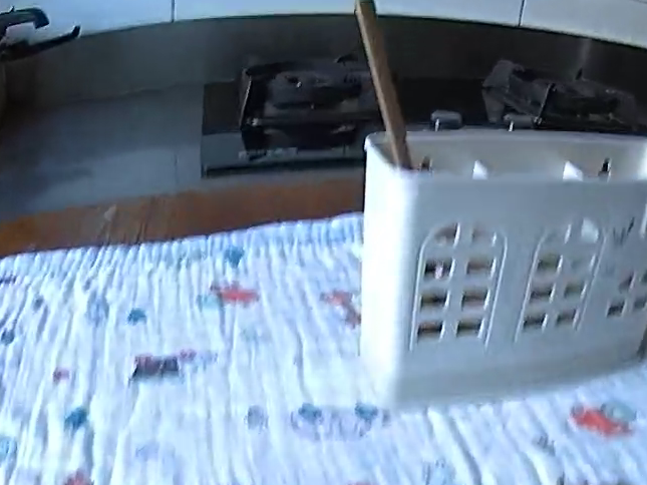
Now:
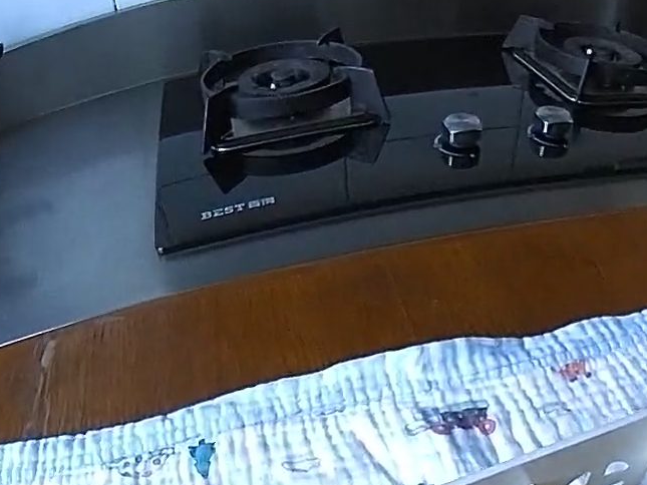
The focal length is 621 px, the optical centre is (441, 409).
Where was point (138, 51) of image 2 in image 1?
[187, 57]
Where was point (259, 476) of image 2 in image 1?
[277, 268]
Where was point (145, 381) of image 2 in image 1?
[192, 224]
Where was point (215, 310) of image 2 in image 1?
[249, 195]
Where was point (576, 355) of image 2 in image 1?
hidden
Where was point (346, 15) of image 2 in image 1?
[358, 51]
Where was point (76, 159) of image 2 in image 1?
[131, 122]
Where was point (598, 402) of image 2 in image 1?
hidden
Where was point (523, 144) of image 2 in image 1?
hidden
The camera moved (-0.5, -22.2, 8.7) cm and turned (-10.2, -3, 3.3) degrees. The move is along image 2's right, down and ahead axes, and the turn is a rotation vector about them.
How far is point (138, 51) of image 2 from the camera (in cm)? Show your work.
In image 1: (187, 57)
Lens distortion: too large to triangulate
Depth ~ 69.5 cm
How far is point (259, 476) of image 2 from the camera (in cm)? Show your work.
In image 1: (277, 268)
Lens distortion: too large to triangulate
Depth ~ 35.2 cm
